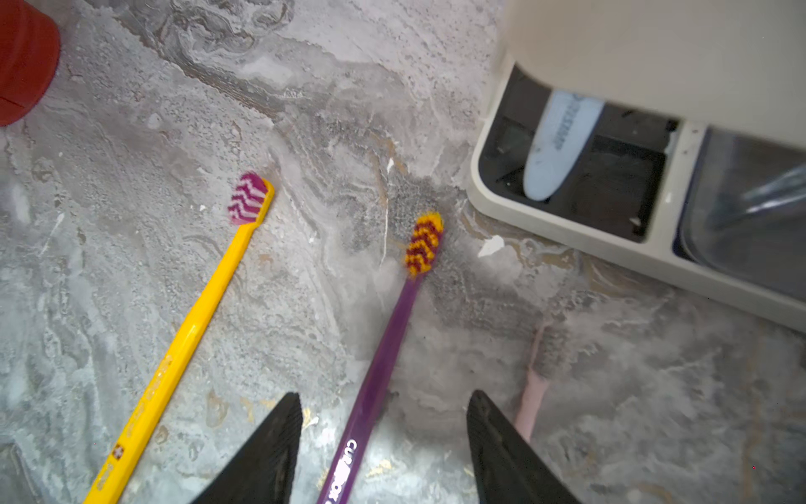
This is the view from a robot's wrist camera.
Input: Estimate the distance from the camera to the yellow toothbrush at pixel (187, 335).
(1) 300 mm
(2) 144 mm
Output: (2) 144 mm
Input: How much space is there between your fingertips and the purple toothbrush at pixel (386, 345)?
(1) 62 mm
(2) 118 mm
(3) 33 mm
(4) 17 mm
Output: (3) 33 mm
Input: The pale blue toothbrush at pixel (559, 144) within 200 mm of the fingers' ends?
(1) No
(2) Yes
Output: (2) Yes
Input: Should you shift left or right to be lined up with the yellow toothbrush at pixel (187, 335)?
(1) right
(2) left
Output: (2) left
